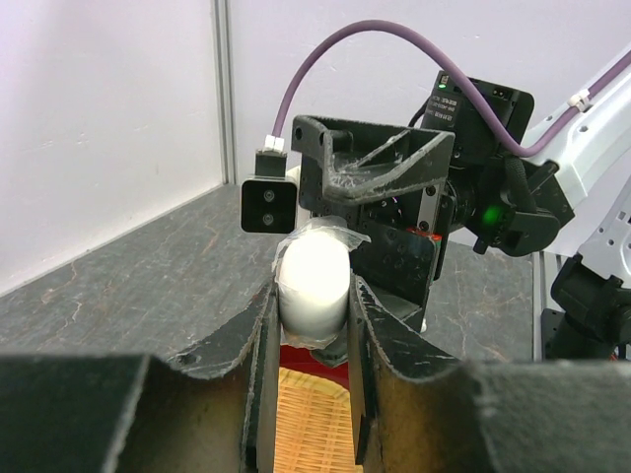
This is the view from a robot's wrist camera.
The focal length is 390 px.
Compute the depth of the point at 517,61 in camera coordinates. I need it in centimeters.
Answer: Roughly 64.3 centimeters.
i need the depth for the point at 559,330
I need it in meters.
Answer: Maybe 0.493 meters.
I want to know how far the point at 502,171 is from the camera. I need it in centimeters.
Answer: It's about 28.2 centimeters away.
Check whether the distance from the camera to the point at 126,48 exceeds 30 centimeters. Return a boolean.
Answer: True
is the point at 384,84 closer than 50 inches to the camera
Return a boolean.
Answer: True
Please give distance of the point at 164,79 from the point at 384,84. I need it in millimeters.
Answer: I'd say 431 millimeters.
